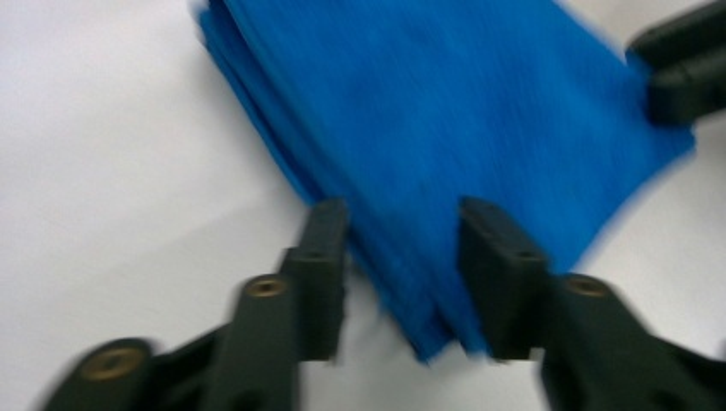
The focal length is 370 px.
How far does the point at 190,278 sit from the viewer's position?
0.459ft

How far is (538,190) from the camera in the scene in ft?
0.39

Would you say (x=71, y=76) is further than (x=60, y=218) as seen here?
Yes

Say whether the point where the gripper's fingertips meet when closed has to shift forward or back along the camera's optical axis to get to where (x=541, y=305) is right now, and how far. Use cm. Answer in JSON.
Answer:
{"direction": "back", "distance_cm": 4.2}

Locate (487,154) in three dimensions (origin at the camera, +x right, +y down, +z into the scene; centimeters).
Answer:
(4.0, -1.6, 12.0)

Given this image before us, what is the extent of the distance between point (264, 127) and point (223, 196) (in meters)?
0.03

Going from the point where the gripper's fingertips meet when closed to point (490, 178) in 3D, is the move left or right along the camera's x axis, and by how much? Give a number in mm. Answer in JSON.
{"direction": "right", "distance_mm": 31}

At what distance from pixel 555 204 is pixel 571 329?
65 mm

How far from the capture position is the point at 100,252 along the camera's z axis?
0.452 ft

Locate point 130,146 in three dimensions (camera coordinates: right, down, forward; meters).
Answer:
(-0.097, -0.025, 0.153)

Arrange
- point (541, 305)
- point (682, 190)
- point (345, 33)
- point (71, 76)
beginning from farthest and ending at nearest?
point (682, 190) > point (71, 76) > point (345, 33) > point (541, 305)

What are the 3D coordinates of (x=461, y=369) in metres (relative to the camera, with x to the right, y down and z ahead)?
(0.038, 0.064, 0.145)

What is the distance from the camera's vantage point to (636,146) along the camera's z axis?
0.15 m

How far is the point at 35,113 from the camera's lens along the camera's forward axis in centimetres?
15.1

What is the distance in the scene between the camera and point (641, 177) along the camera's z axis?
0.15 metres

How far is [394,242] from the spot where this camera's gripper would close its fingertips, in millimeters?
5

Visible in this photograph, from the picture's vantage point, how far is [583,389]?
5.5 cm

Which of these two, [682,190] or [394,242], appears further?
[682,190]

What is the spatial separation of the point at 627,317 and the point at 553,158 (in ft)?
0.25

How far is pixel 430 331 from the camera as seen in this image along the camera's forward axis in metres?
0.11

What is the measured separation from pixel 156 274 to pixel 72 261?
3.0cm

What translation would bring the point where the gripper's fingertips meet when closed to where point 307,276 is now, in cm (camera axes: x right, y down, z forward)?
(-2.1, 0.7, -4.0)

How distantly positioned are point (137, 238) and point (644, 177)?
0.659 ft

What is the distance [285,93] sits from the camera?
126mm

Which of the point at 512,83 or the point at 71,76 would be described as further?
the point at 71,76

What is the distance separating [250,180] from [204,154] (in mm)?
23

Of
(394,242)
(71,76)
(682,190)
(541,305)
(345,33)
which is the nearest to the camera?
(541,305)
